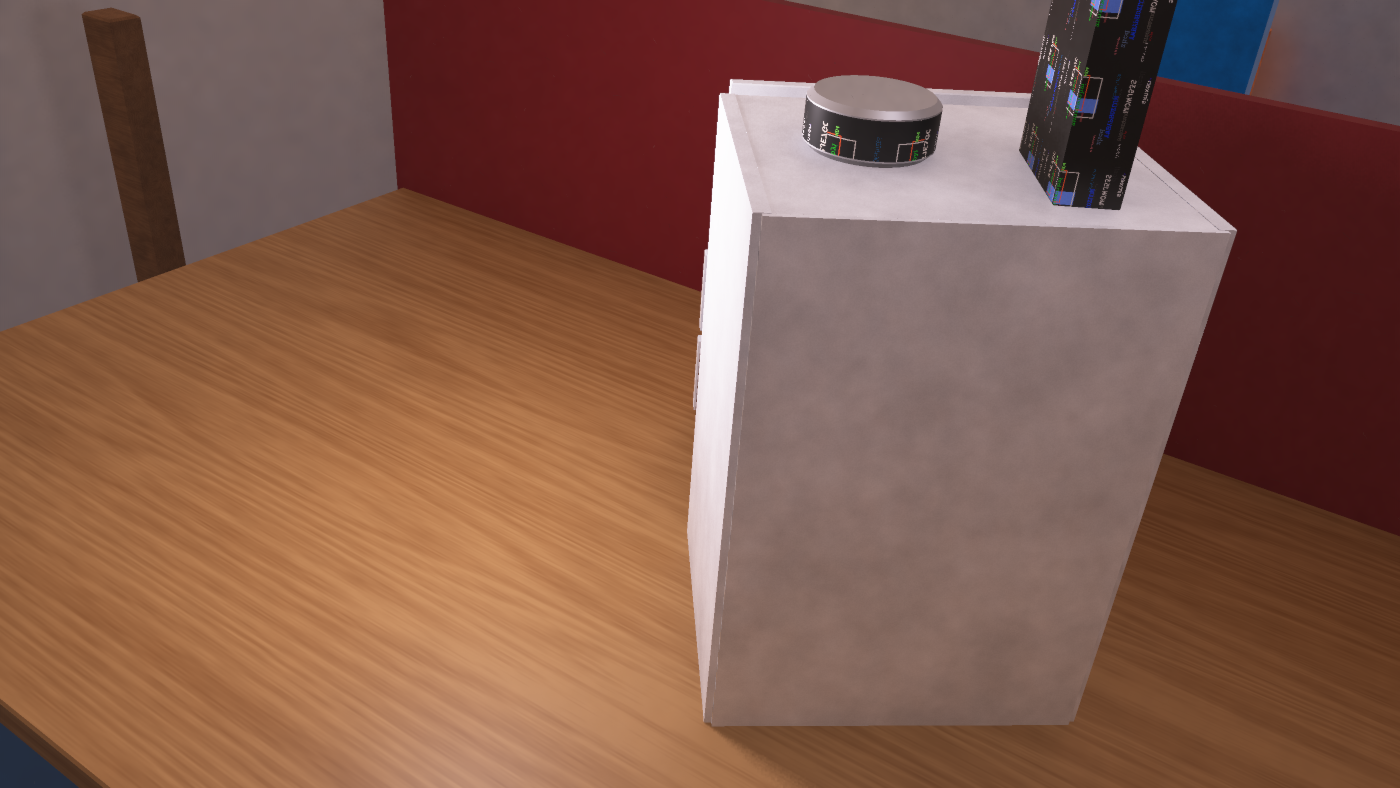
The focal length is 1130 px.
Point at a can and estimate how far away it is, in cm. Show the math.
Pixel: (871, 121)
Edges: (804, 113), (938, 129)
Size in the image = √((938 − 804)² + (129 − 113)²) = 135 px
True size ≈ 8.2 cm
Depth = focal length × true size ÷ size in the image = 1130 × 8.2 ÷ 135 = 68.6 cm
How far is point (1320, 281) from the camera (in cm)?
101.9
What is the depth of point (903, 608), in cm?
76.7
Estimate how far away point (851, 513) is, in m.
0.721
